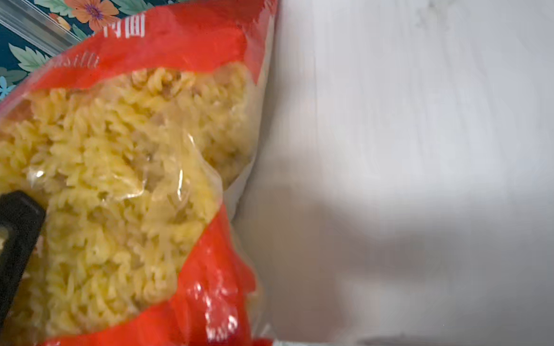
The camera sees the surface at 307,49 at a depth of 16.8 cm.
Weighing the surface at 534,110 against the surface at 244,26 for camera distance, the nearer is the surface at 534,110.
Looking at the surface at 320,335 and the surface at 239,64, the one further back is the surface at 239,64.
